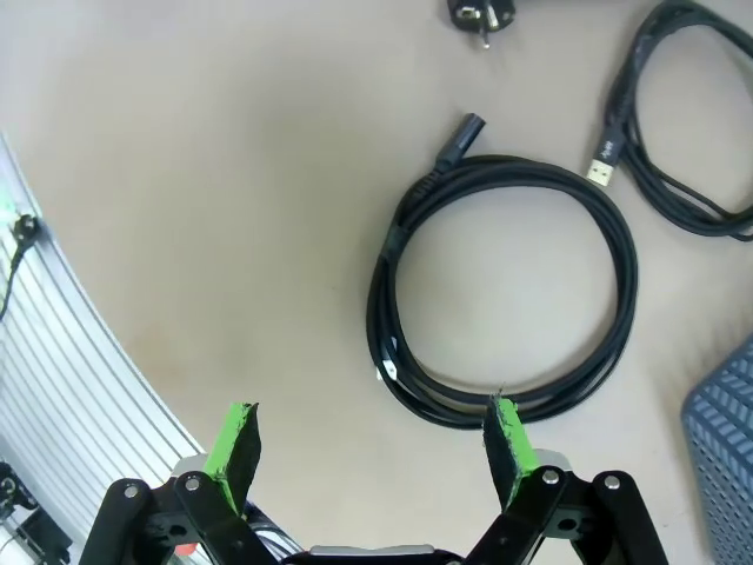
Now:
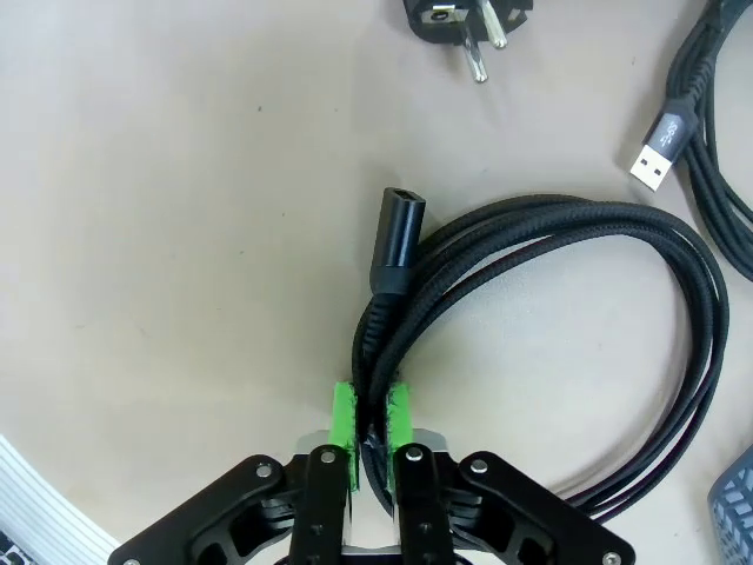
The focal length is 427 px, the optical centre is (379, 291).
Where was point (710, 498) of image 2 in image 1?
[682, 413]
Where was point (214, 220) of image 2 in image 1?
[325, 115]
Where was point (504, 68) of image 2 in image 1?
[501, 49]
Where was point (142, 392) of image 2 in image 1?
[243, 232]
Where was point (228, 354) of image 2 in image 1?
[317, 203]
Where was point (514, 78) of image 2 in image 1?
[508, 55]
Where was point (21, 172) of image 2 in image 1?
[185, 75]
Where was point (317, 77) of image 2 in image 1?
[397, 44]
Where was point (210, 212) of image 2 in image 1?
[323, 110]
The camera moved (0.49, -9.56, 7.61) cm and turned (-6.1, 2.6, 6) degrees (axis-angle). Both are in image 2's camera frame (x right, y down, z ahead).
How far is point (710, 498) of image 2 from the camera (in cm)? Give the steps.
Same point in image 1: (682, 413)
Lens distortion: too large to triangulate
Estimated depth ≈ 19.3 cm
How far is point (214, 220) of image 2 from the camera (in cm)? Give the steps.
Same point in image 1: (325, 115)
Lens distortion: too large to triangulate
Estimated depth ≈ 14.0 cm
